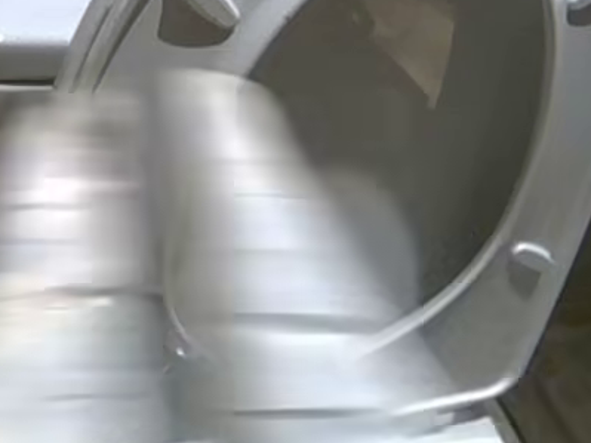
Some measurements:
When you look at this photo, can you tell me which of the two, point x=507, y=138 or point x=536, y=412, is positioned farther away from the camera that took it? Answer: Point x=536, y=412, by depth.
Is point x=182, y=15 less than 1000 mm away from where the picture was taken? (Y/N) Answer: Y
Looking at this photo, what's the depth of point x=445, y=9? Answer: Roughly 516 mm from the viewpoint.
